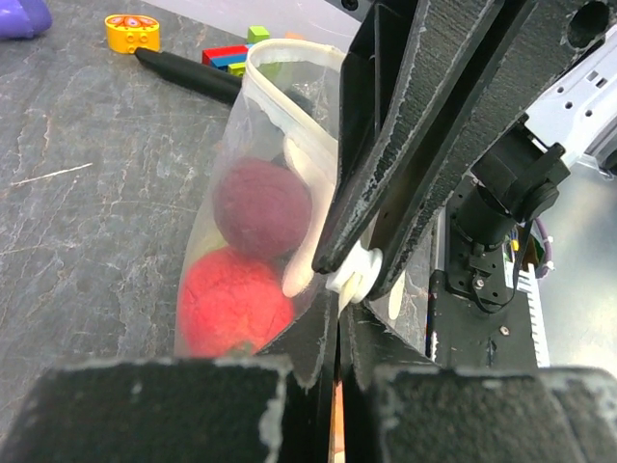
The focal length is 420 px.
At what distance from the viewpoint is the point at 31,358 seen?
0.315 m

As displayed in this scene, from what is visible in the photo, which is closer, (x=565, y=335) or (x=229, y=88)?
(x=565, y=335)

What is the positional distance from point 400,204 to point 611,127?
2.419ft

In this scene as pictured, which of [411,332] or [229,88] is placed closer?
[411,332]

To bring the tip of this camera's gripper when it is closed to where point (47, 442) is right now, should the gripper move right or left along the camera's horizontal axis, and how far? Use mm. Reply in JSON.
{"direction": "left", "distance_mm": 31}

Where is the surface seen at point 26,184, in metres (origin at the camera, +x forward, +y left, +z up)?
(0.406, 0.258, 0.043)

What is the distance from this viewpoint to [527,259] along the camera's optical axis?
48.7 cm

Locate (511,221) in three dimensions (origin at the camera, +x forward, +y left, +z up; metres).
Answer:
(0.435, -0.221, 0.011)

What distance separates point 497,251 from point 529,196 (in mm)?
108

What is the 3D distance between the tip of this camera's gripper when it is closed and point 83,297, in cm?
28.0

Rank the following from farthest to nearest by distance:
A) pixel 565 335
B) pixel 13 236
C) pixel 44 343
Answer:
pixel 565 335
pixel 13 236
pixel 44 343

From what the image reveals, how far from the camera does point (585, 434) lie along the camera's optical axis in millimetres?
29

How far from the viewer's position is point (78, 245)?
1.240ft

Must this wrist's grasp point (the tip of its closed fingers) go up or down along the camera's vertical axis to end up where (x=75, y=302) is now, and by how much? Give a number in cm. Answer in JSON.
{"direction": "down", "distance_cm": 3.7}

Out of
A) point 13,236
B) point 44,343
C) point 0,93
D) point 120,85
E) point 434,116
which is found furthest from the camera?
point 120,85

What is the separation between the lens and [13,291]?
34.1cm

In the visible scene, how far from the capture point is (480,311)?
0.418 meters

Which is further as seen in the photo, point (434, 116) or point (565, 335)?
point (565, 335)

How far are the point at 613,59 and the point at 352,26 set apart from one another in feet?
1.345

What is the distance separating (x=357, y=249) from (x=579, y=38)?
0.225 feet

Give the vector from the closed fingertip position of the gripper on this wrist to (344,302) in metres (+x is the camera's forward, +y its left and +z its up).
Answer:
(-0.038, 0.002, 0.000)

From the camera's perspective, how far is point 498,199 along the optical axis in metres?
0.400

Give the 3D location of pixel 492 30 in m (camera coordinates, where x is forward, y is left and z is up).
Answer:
(0.087, -0.040, 0.044)

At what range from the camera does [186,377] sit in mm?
35

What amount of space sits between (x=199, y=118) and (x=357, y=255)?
46.1 cm

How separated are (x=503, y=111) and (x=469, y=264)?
1.240ft

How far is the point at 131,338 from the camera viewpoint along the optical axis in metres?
0.337
